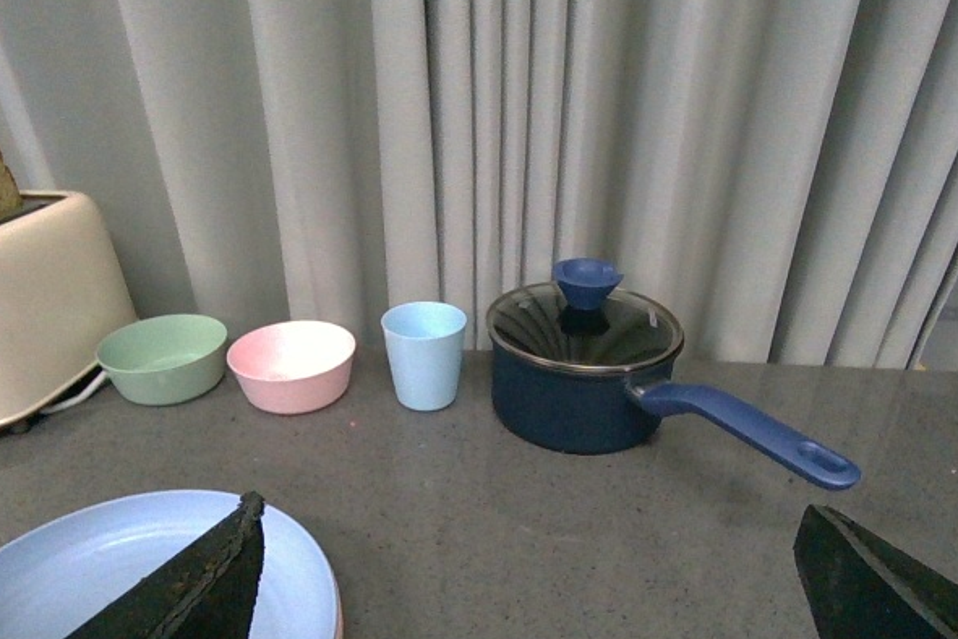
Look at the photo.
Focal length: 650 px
> What's the left-right and up-down distance between where the gripper is pointing and the blue plate at (x=80, y=583) (cm)? No need to be exact. Return JSON. Positive means right and down.
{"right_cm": -26, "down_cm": 25}
> How far is the blue plate at (x=80, y=583) in front of your fingers, counting only the gripper's forward direction (cm)? No need to be exact. Return JSON.
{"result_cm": 21}
